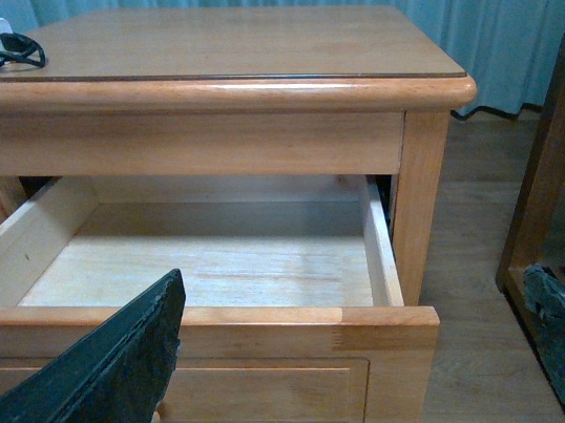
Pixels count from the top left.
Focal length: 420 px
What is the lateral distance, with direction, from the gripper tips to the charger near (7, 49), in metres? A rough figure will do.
Left: 0.26 metres
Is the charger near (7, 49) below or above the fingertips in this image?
Above
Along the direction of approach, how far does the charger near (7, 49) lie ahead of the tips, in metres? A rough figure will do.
0.28 metres
